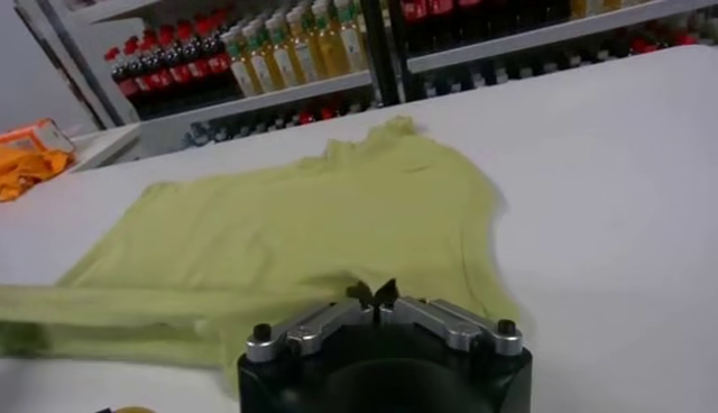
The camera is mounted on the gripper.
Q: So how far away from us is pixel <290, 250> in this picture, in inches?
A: roughly 15.3 inches
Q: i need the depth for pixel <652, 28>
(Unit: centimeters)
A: roughly 102.2 centimeters
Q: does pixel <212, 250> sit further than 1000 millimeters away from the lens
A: no
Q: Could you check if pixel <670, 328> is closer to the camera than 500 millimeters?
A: yes
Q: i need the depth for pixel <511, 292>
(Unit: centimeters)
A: roughly 28.4 centimeters
